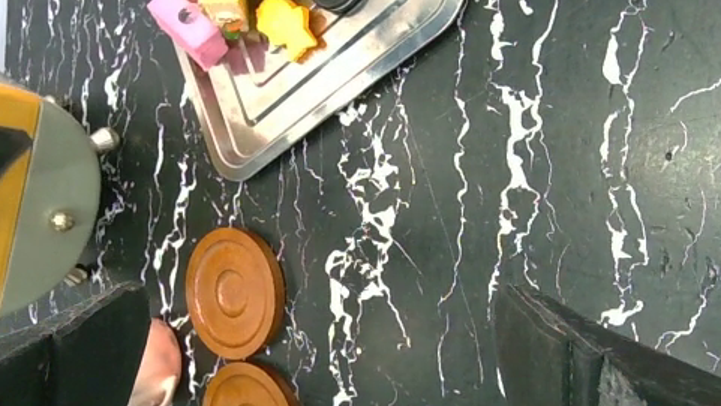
To line up the gripper with the pink sweet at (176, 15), which way, right or left, should the gripper be moved in the camera's view?
Options: right | left

left

Is less or more of the pink sweet found on the photo's left half than on its right half?
Options: less | more

more

